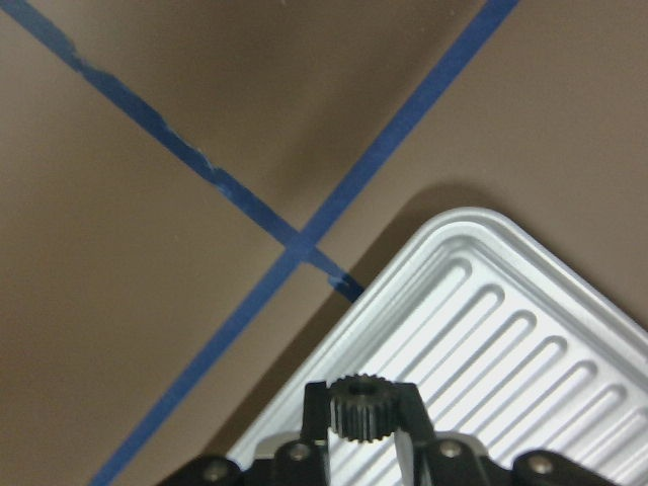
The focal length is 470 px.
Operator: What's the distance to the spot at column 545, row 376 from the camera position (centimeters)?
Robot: The camera is 22.8 centimeters from the spot at column 545, row 376.
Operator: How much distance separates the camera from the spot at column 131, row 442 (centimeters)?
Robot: About 25.9 centimeters.
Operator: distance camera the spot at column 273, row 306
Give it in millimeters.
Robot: The depth is 231 millimeters.
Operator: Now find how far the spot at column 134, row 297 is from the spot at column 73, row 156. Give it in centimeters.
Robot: Just about 7.3 centimeters.
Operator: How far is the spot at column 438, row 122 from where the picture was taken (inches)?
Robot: Somewhere near 8.0 inches.
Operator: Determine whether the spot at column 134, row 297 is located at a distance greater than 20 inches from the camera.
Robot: No.
